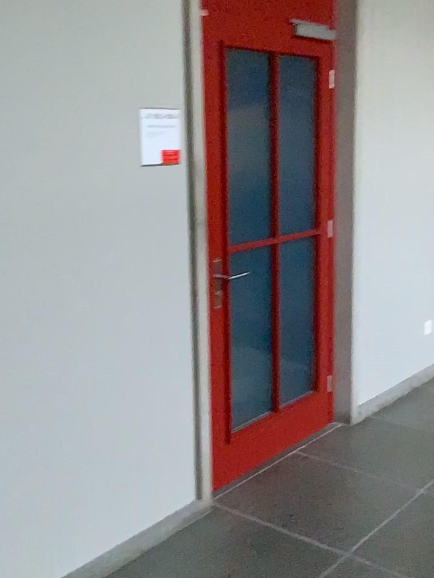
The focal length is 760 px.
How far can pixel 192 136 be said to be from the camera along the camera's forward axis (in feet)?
9.99

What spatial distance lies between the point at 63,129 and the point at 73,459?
1161 millimetres

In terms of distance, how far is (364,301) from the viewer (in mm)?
4422

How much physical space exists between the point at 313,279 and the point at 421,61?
166 cm

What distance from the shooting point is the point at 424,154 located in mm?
4908

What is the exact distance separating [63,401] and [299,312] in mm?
1948

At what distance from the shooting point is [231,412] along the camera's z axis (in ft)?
14.2

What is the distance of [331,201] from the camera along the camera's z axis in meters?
4.03

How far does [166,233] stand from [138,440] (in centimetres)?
83

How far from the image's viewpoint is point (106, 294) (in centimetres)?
280

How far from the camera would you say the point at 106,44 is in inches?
104

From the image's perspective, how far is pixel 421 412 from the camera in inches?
177

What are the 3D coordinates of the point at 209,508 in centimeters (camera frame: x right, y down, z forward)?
(-3, 96, 336)

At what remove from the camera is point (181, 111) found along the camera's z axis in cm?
299

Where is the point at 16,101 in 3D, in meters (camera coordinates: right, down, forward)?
(-0.63, -0.59, 2.39)

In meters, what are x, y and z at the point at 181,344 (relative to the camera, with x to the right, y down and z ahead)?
(-0.15, 0.23, 3.17)
